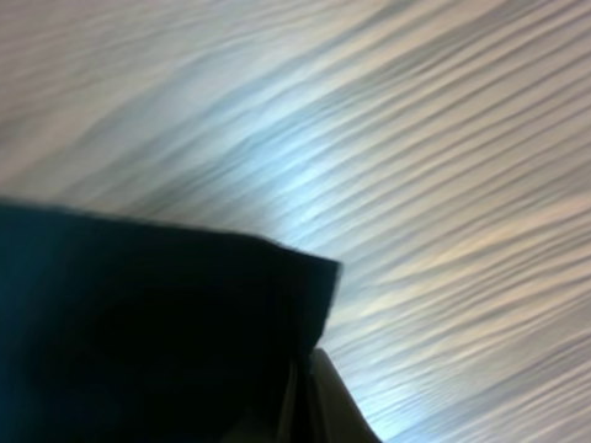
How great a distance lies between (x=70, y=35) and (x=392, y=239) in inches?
6.40

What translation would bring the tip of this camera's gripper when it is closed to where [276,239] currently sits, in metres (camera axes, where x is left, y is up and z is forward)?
(0.009, 0.026, 0.082)

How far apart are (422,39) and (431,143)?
0.050 m

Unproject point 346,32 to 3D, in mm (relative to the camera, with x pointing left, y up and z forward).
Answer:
(-24, 87, 183)

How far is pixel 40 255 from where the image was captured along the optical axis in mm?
164

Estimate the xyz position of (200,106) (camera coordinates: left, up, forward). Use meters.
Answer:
(0.041, 0.049, 0.172)

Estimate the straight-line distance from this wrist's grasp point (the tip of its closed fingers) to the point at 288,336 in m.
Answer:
0.086

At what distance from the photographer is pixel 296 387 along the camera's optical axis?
0.075 metres

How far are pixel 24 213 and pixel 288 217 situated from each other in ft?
0.352

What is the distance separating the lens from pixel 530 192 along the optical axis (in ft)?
0.645

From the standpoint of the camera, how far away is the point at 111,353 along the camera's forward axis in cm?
17.0

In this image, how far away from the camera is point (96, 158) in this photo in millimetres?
166

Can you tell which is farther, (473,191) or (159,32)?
(473,191)

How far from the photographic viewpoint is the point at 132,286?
0.560 ft

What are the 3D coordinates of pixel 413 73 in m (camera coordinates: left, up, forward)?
(-0.056, 0.070, 0.188)

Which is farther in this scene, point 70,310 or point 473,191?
point 473,191

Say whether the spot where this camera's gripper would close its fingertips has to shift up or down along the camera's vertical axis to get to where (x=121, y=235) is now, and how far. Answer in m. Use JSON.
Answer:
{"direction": "up", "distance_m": 0.028}

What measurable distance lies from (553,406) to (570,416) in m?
0.012

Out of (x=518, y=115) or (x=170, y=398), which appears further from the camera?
(x=518, y=115)

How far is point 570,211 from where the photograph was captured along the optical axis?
0.200 meters

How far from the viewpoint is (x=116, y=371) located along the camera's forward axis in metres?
0.171

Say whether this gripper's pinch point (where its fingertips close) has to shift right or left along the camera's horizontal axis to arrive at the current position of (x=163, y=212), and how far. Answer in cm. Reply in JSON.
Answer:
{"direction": "left", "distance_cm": 5.7}

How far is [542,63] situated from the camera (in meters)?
0.199

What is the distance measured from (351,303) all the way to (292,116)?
0.088 metres

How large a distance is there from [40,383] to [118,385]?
31 mm
